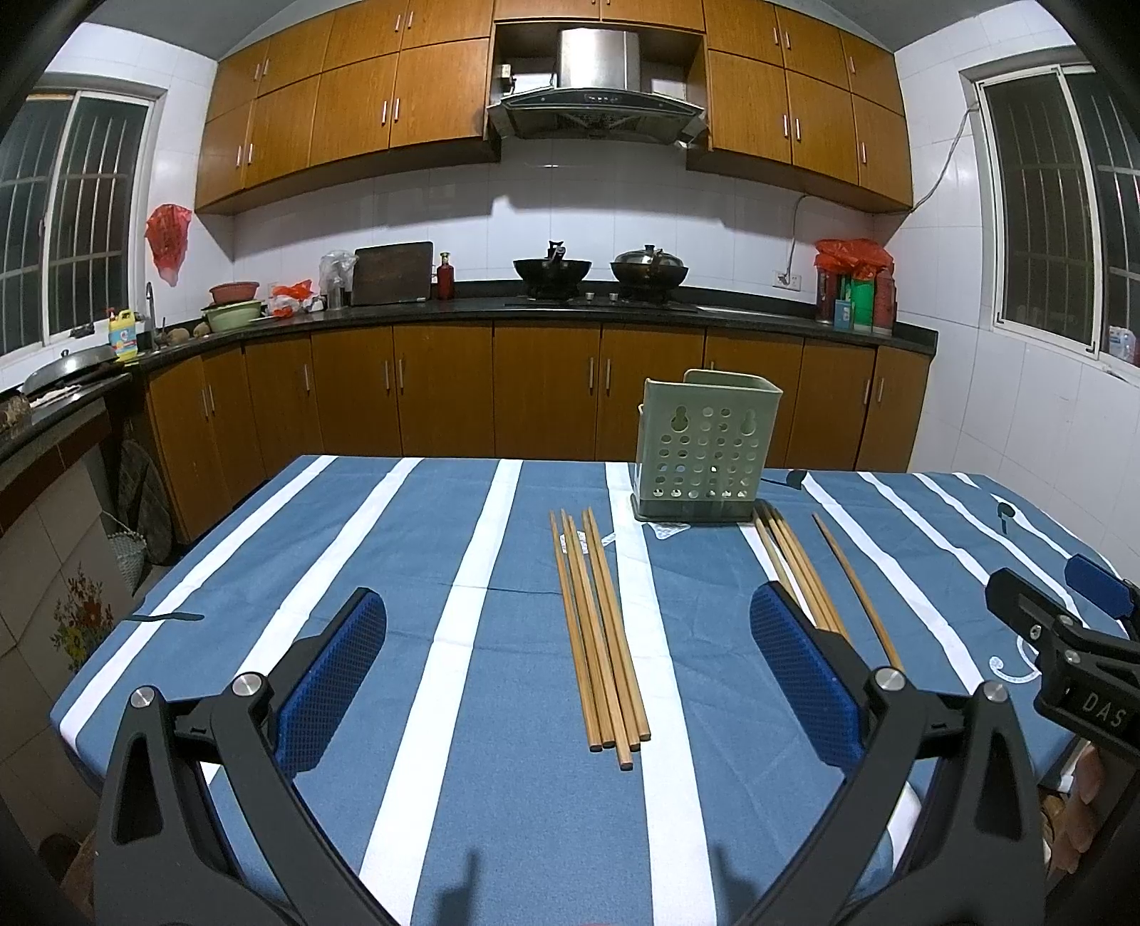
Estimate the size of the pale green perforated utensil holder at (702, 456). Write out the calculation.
Physical span ≈ 16.2 cm
Opposite edges: (700, 522), (714, 370)
Span in pixels = √((714 − 700)² + (522 − 370)²) = 153 px
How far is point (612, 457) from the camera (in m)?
1.713
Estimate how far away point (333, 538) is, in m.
0.382
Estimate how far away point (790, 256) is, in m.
1.906
